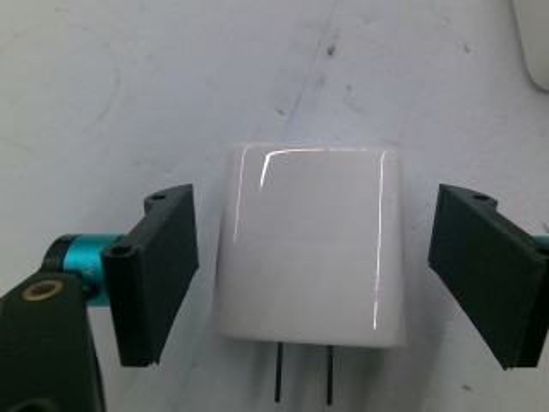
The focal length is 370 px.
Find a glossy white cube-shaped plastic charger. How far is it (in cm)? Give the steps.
Position in the image: (309, 285)
Edge pixels: (308, 342), (316, 146)
Size in pixels = sqrt((316 - 308)^2 + (342 - 146)^2) = 196 px
True size ≈ 4.8 cm
Depth = focal length * true size / size in pixels = 370 * 4.8 / 196 = 9.1 cm
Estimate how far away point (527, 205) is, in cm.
11.9
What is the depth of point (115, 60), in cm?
13.4
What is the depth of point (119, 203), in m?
0.122
